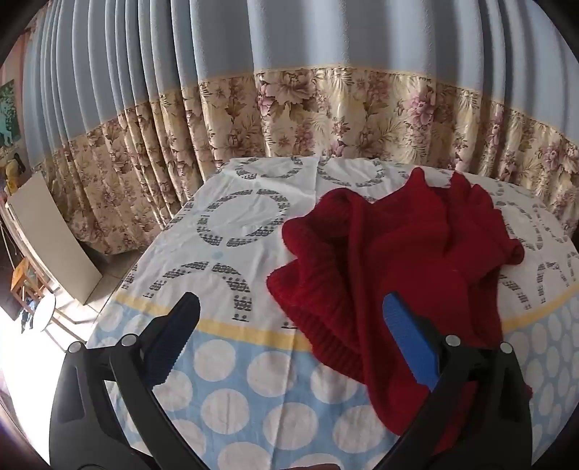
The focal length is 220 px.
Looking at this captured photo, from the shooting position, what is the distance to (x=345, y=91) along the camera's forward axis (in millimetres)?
515

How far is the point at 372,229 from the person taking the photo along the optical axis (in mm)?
258

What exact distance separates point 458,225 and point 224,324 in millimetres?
332

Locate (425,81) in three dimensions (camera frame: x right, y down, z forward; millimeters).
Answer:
(378, -419, 430)

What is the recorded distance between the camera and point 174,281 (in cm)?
28.2

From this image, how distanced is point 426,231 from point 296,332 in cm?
18.9

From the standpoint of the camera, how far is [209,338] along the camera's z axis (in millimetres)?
216

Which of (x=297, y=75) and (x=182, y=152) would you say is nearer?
(x=297, y=75)

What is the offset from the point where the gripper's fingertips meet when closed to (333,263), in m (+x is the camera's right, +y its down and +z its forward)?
(0.041, -0.005, 0.073)

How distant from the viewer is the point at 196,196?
468mm

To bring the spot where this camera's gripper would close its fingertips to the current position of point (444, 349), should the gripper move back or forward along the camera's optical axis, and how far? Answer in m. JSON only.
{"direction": "back", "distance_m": 0.071}

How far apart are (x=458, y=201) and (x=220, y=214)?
0.436m

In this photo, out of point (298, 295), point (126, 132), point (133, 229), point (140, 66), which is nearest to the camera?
point (298, 295)

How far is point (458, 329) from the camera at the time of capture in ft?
0.457

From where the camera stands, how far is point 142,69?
1.788 ft

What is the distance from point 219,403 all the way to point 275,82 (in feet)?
2.480

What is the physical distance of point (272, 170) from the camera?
52.9cm

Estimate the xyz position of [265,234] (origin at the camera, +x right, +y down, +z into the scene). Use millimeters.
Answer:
(-37, 4, 346)

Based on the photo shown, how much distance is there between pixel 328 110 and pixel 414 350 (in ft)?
2.222

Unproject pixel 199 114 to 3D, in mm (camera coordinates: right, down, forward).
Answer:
(-315, -415, 666)

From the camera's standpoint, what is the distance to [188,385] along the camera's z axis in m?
0.171

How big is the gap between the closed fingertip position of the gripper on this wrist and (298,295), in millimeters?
66

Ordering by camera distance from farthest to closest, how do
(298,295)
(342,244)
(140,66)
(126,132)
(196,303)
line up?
(126,132) → (140,66) → (342,244) → (298,295) → (196,303)

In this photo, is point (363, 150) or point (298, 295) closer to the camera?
point (298, 295)

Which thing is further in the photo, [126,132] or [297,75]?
[126,132]

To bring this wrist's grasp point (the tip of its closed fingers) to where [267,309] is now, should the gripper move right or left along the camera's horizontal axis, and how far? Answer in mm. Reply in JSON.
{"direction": "left", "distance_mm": 24}

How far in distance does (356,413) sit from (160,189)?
3.520 ft
